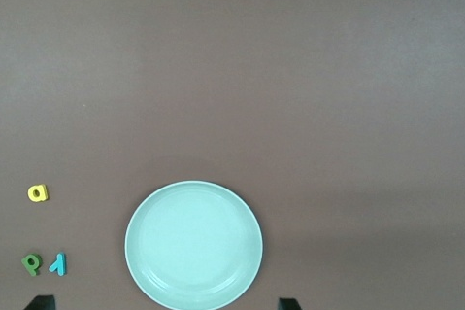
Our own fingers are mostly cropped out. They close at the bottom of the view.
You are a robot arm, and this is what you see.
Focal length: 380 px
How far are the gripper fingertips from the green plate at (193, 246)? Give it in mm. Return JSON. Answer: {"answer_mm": 401}
